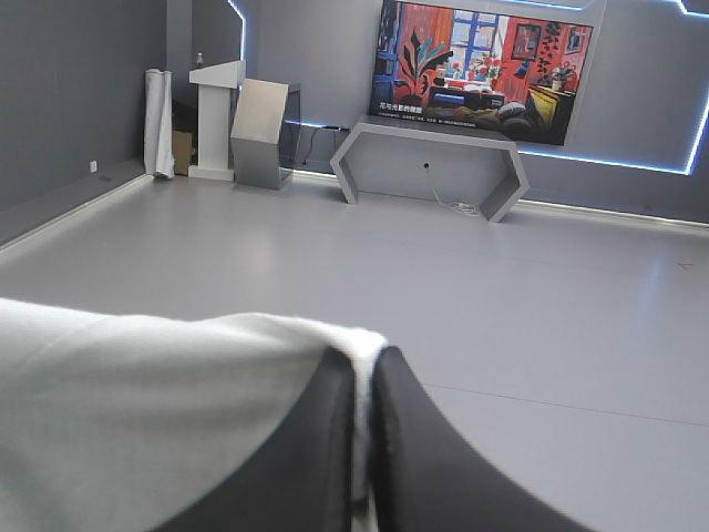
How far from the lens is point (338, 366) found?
106 mm

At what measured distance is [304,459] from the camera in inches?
2.99

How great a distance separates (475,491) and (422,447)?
1.3 cm

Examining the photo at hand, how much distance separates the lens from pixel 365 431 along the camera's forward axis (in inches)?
4.12

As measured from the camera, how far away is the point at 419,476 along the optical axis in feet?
0.235

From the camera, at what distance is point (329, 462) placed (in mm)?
76

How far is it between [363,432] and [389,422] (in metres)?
0.018

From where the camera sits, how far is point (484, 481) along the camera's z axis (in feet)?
0.232

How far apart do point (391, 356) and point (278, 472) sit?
4.3 centimetres

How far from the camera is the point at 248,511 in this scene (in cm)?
6.3

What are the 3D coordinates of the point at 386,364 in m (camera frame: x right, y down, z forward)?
(0.006, 0.024, 0.107)

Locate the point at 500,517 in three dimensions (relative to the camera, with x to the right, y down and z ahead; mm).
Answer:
(16, 31, 61)

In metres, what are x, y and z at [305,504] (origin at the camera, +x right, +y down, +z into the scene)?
(-0.006, 0.031, 0.064)

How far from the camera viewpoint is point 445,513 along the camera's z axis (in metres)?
0.062

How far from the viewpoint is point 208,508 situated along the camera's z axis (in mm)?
64

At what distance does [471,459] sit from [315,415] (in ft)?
0.086
